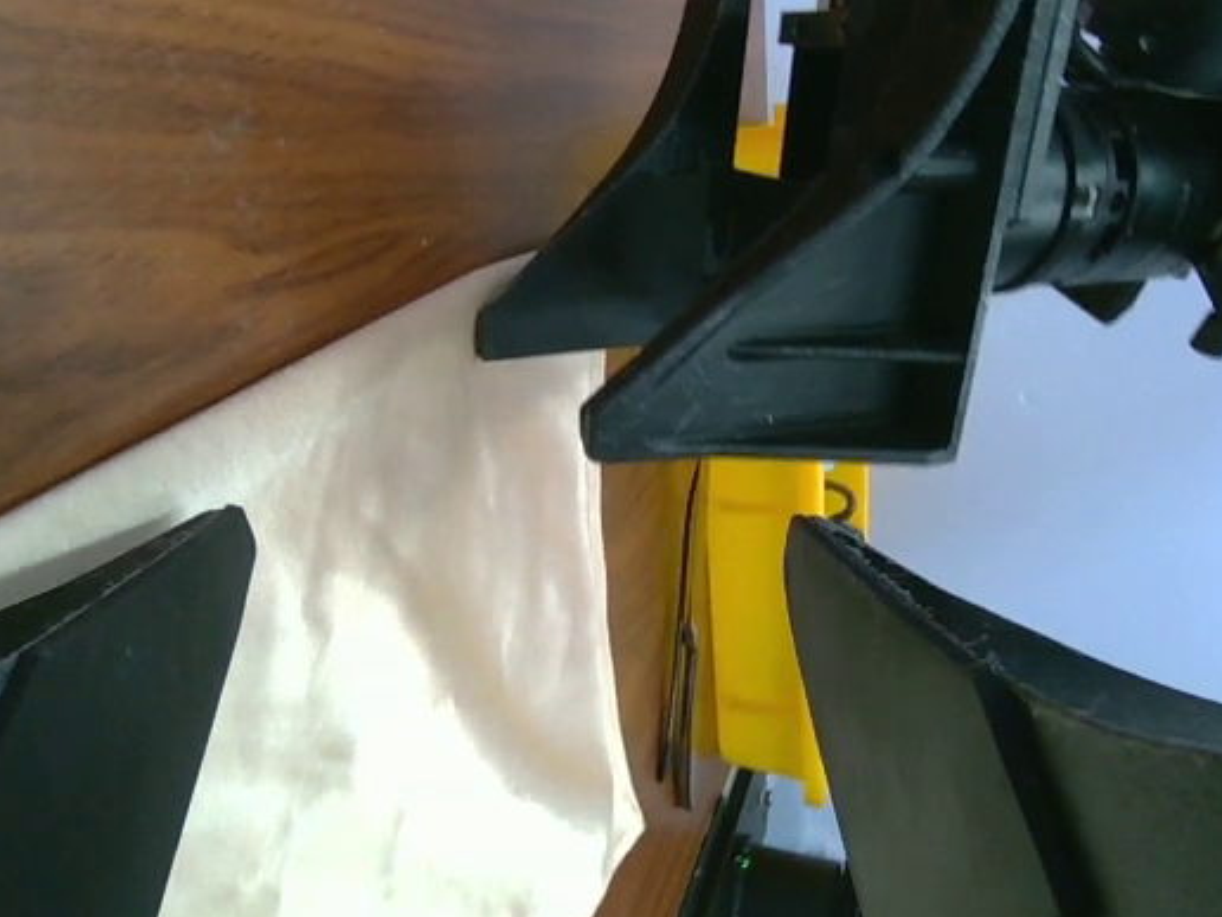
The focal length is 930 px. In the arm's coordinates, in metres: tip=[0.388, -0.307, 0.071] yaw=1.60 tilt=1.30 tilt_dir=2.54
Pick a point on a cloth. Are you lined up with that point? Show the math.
Cloth: at (415, 780)
Where the gripper would land if it went straight down: (243, 520)
Error right in the picture ≈ 0.064 m
Error up in the picture ≈ -0.070 m
Picture right, in the arm's axes = (cos(yaw), sin(yaw)) = (cos(1.60), sin(1.60)) = (-0.029, 1.000)
Picture up, in the arm's axes = (-sin(yaw), cos(yaw)) = (-1.000, -0.029)
Move = error right × picture right + error up × picture up = 0.064 × (-0.029, 1.000) + (-0.070) × (-1.000, -0.029) = (0.068, 0.066) m
Goal = tip + move = (0.388, -0.307) + (0.068, 0.066) = (0.456, -0.241) m
Length of the move = √(0.068² + 0.066²) = 0.095 m
Lined up (within 0.02 m)? 0.095 ≥ 0.02, so no
